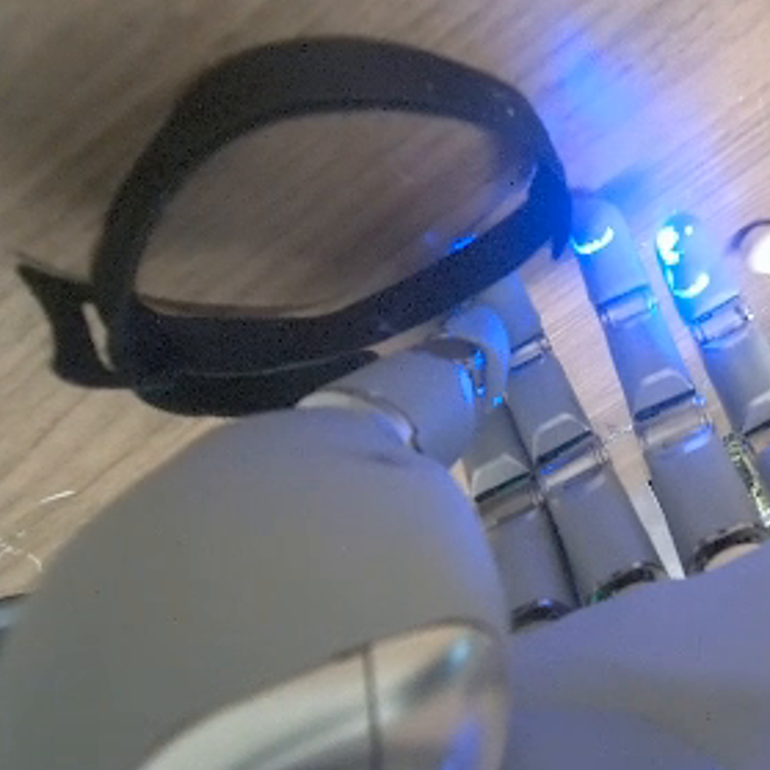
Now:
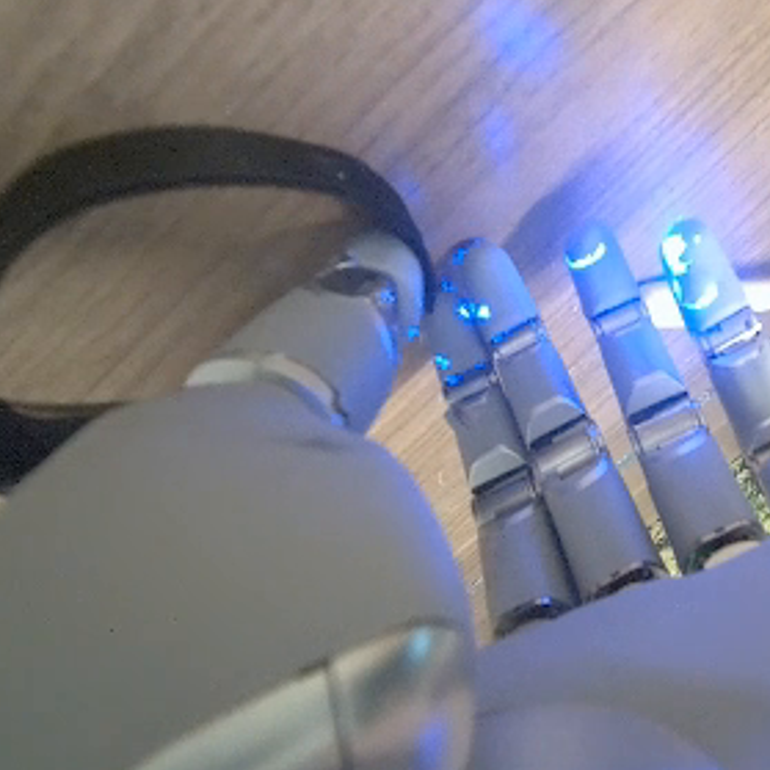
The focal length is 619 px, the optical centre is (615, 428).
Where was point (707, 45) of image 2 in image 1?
out of view
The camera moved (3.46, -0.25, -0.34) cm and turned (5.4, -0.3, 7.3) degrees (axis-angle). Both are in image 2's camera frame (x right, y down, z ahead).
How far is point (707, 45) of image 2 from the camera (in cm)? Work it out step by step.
In image 1: out of view, so can't triangulate
Depth ~ 15.5 cm
